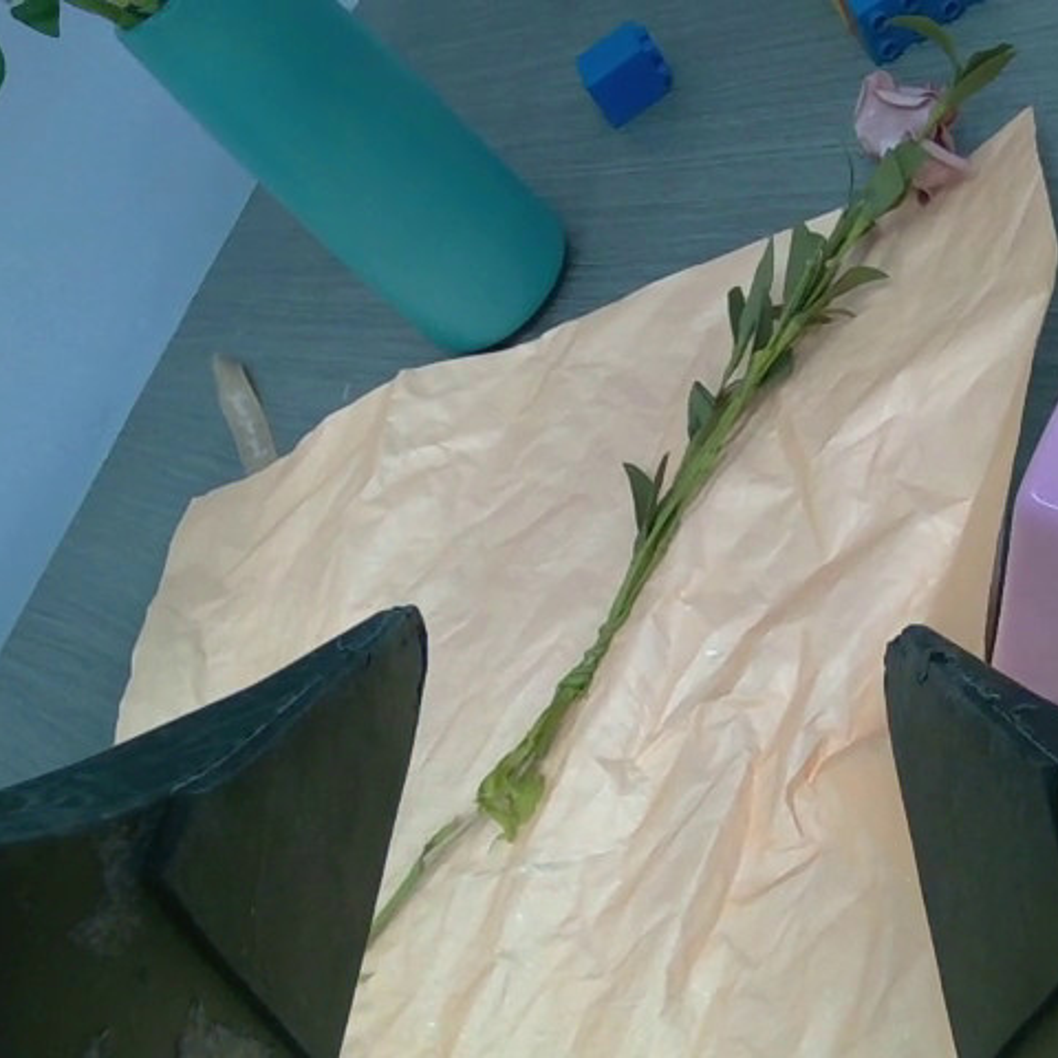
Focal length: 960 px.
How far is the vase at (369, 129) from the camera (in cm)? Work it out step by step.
True size ≈ 8.6 cm
Edge pixels: (288, 211), (419, 80)
Apparent size = √((419 − 288)² + (211 − 80)²) = 185 px
Distance = focal length × true size / apparent size = 960 × 8.6 / 185 = 44.6 cm
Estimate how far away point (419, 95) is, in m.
0.436
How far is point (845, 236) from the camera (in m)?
0.402
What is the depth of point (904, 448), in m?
0.345
